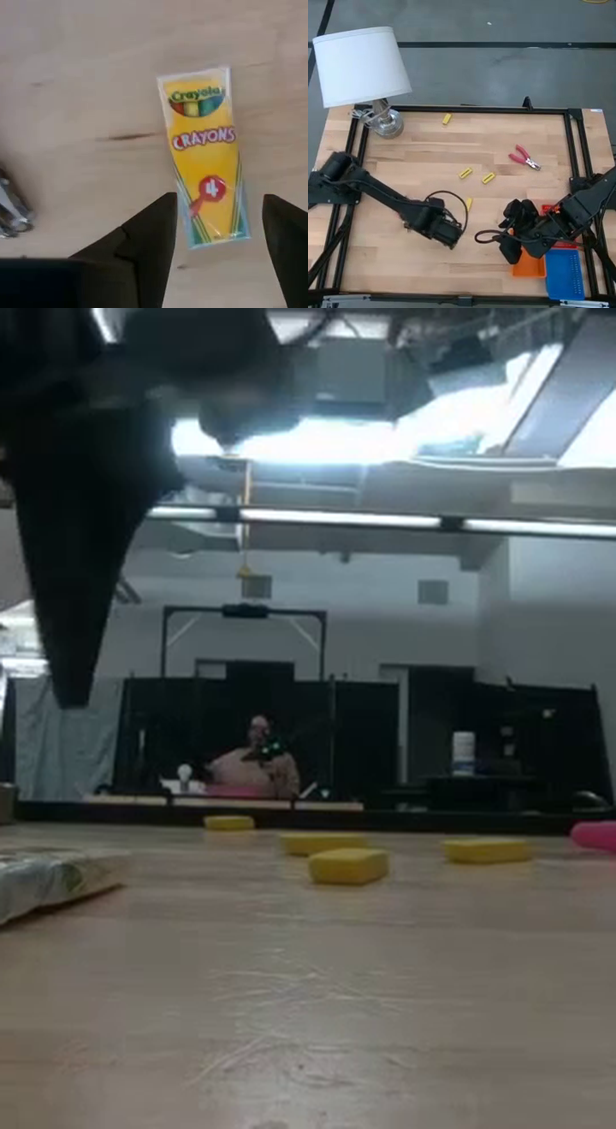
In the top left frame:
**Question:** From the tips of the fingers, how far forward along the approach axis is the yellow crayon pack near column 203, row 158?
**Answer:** Roughly 4.0 cm.

